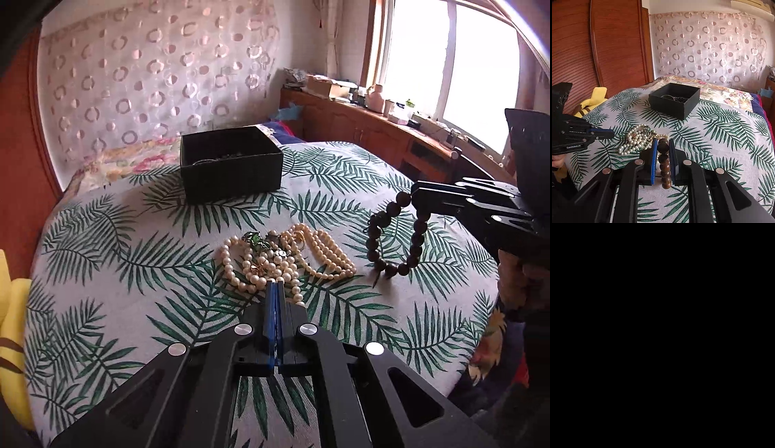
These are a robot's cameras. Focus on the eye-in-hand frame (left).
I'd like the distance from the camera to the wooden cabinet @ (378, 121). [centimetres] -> 114.9
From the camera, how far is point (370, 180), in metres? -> 0.343
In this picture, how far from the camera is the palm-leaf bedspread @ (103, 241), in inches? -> 7.8
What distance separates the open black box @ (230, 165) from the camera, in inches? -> 9.2
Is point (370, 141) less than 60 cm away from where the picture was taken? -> No.
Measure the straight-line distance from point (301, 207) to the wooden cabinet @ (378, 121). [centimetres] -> 132.4
